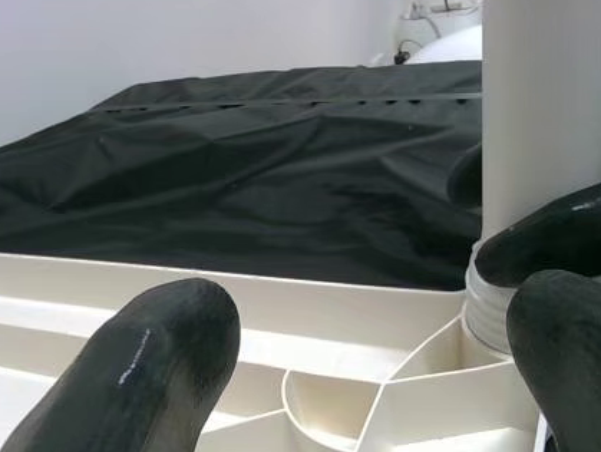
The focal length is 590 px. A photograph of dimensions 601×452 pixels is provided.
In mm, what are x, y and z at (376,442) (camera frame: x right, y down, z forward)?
(24, 68, 178)

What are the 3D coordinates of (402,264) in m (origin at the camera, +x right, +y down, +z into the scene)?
(0.047, 0.018, 0.265)

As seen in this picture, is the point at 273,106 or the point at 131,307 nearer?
the point at 131,307

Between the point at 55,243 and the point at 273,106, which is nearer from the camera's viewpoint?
the point at 55,243

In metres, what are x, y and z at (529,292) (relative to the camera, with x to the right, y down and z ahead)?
(0.038, 0.011, 0.094)

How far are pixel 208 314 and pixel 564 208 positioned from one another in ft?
0.395

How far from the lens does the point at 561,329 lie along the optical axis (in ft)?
0.262

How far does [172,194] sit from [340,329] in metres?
0.175

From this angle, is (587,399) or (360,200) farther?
(360,200)

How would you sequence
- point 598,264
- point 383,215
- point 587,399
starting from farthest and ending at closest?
point 383,215 > point 598,264 > point 587,399

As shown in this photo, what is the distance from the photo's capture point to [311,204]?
329 mm

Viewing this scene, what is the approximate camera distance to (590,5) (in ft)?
0.509

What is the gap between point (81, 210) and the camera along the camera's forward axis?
37.1cm

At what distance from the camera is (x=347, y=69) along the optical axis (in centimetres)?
57.6

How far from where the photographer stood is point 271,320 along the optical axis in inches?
9.51

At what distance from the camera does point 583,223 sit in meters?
0.161

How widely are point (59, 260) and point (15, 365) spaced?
5.4 cm

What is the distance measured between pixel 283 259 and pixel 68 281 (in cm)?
10.4

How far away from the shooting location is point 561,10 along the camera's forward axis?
0.156m

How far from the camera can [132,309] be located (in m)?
0.086

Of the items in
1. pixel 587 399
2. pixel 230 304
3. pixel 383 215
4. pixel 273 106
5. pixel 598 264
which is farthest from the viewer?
pixel 273 106

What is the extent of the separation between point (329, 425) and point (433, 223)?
128mm

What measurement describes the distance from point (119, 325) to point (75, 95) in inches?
22.76
